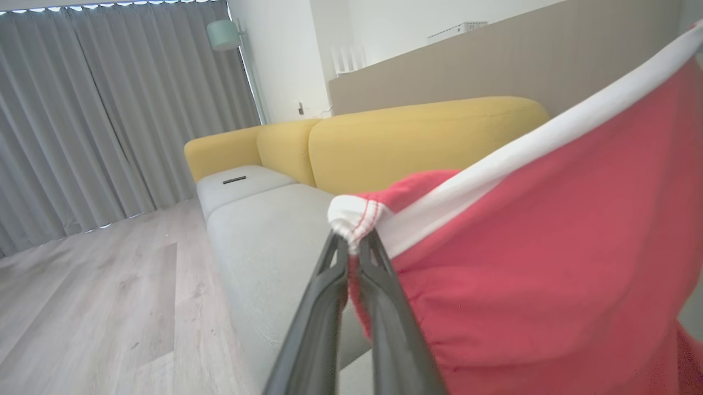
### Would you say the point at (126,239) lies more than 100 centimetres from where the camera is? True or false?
true

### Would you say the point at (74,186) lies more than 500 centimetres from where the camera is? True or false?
false

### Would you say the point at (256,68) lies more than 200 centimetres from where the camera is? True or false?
true

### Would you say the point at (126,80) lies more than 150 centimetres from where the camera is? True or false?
true

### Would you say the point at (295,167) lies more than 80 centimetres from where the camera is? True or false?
true

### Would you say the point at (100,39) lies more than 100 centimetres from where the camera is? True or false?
true

